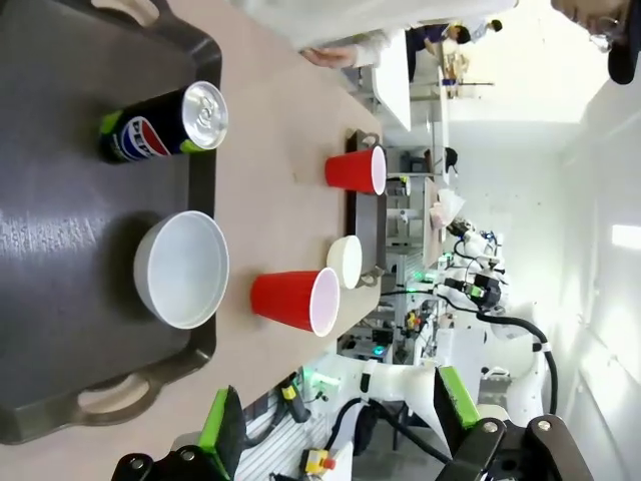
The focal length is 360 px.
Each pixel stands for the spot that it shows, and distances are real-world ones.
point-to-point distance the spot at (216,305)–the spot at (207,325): 0.05 m
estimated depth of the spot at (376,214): 1.08 m
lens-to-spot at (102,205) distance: 0.29 m
